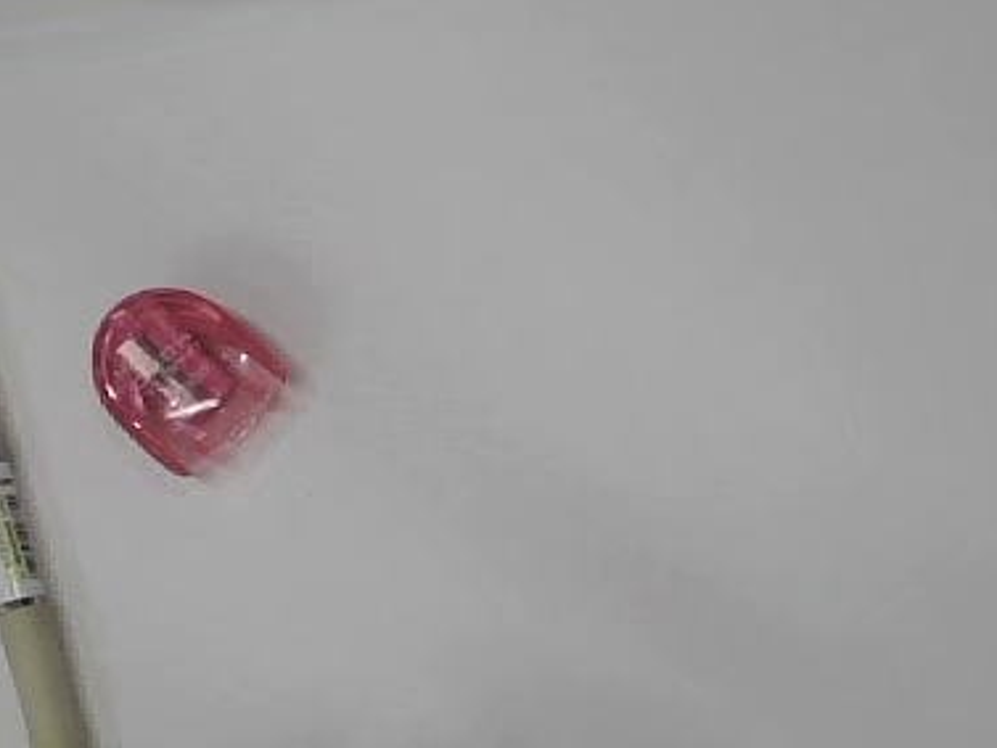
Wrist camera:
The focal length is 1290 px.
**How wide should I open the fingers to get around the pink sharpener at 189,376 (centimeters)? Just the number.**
4.2

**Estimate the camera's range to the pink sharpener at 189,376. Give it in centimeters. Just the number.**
30.5

